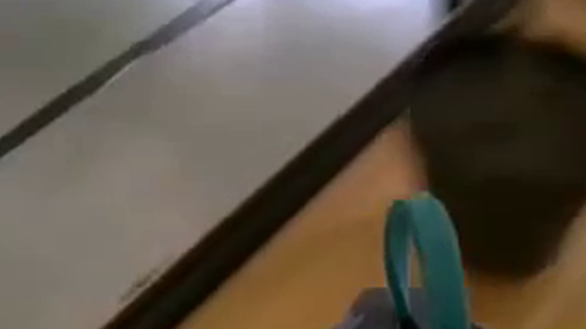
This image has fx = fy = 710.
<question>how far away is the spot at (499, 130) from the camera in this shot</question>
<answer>Approx. 0.35 m.</answer>
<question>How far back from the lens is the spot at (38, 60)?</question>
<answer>Approx. 2.05 m.</answer>
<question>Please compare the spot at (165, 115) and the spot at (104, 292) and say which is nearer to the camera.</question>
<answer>The spot at (104, 292).</answer>
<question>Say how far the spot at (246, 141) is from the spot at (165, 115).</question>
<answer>Approx. 0.24 m.</answer>
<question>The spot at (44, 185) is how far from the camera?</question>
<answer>Approx. 1.68 m.</answer>
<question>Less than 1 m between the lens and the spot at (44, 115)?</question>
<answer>No.</answer>
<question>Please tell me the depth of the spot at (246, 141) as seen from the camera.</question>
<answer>Approx. 1.74 m.</answer>
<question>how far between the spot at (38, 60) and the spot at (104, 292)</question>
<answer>Approx. 0.90 m.</answer>
